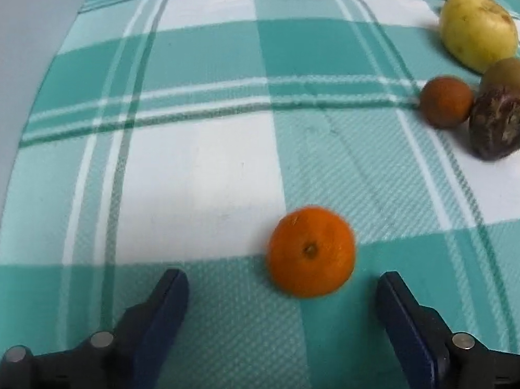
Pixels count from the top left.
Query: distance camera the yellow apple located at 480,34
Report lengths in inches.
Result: 6.8
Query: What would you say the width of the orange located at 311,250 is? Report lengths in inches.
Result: 1.2
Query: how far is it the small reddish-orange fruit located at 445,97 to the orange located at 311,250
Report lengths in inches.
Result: 4.4
